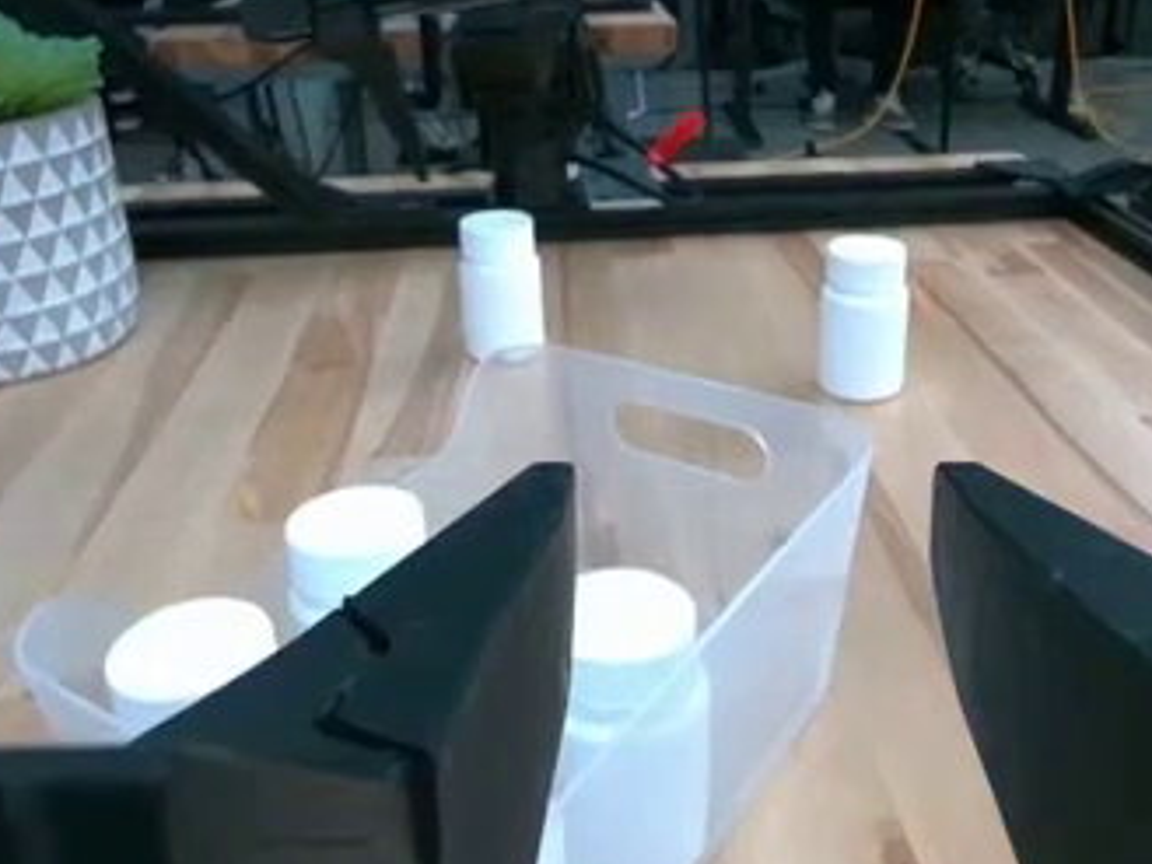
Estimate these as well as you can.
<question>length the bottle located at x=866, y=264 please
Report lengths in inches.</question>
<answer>~3.0 in</answer>
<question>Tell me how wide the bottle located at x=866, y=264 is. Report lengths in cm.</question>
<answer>~4.0 cm</answer>
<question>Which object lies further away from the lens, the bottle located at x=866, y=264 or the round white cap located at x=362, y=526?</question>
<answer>The bottle</answer>
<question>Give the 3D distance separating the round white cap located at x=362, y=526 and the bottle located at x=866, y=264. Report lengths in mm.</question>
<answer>~283 mm</answer>
